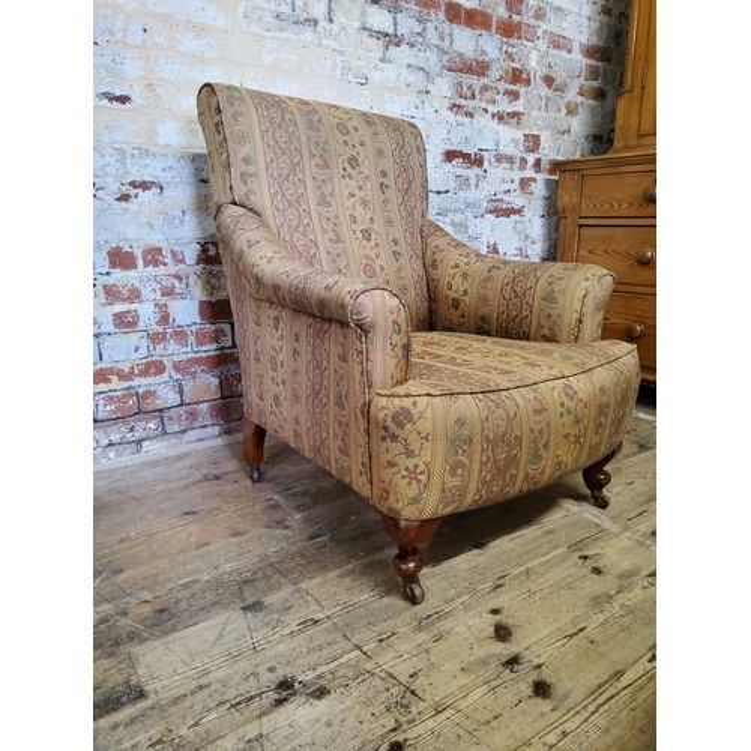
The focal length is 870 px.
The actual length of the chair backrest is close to 0.68 metres.
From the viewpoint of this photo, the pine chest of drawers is 2.73 metres away.
